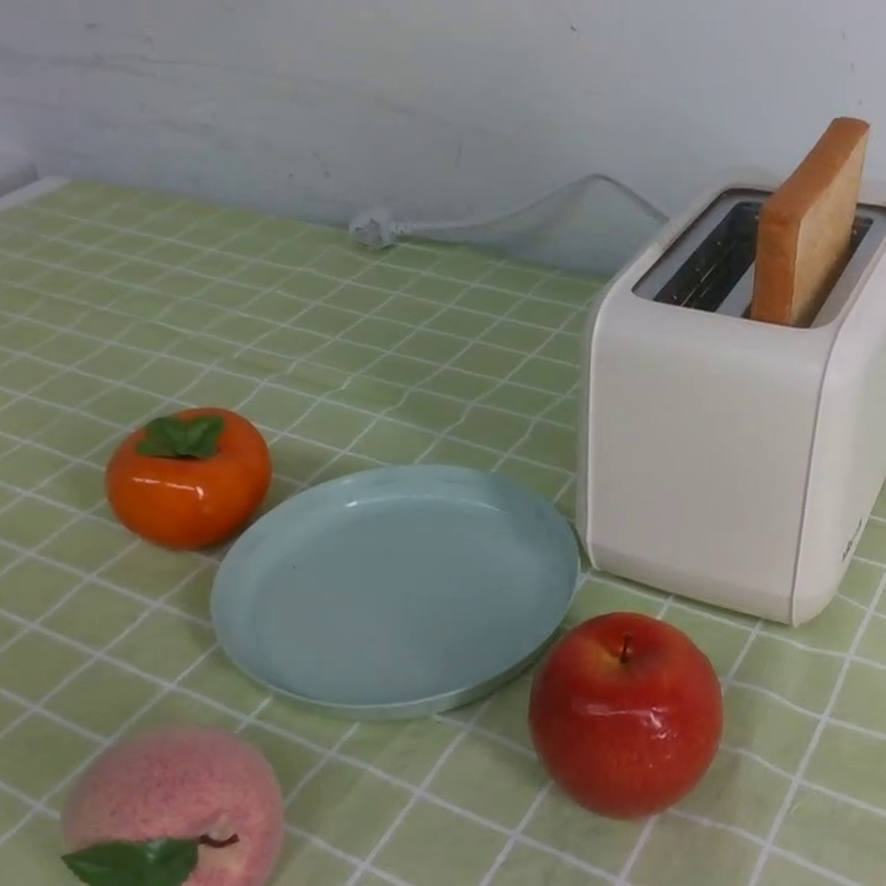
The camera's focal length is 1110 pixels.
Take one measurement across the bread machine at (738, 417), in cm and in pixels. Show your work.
Real size ≈ 21.8 cm
Edges: (689, 597), (811, 150)
Apparent size = √((811 − 689)² + (597 − 150)²) = 463 px
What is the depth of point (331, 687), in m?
0.535
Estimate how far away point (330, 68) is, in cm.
95.9
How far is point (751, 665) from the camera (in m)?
0.541
